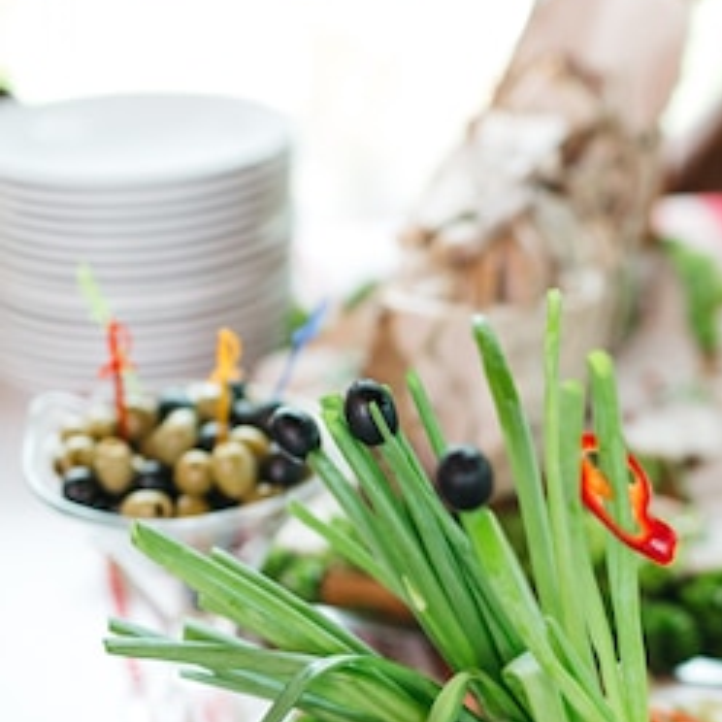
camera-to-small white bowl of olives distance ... 98 centimetres
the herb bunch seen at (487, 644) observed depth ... 84 centimetres
